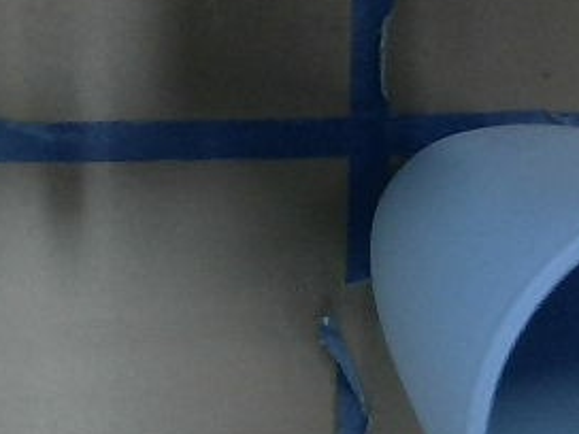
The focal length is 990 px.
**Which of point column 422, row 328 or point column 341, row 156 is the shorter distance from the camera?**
point column 422, row 328

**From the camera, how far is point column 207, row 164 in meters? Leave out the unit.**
0.24

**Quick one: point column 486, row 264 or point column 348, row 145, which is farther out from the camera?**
point column 348, row 145

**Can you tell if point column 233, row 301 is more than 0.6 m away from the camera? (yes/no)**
No

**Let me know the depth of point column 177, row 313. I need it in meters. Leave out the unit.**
0.25

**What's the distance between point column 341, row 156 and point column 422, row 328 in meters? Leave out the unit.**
0.07

